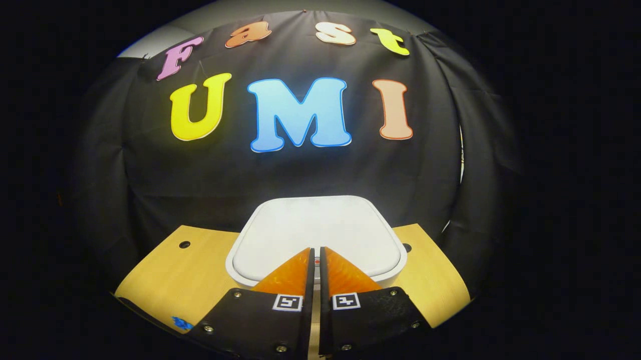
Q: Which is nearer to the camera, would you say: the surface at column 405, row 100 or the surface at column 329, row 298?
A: surface at column 329, row 298
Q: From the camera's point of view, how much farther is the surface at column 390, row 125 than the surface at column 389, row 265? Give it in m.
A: 0.403
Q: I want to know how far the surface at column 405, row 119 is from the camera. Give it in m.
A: 0.534
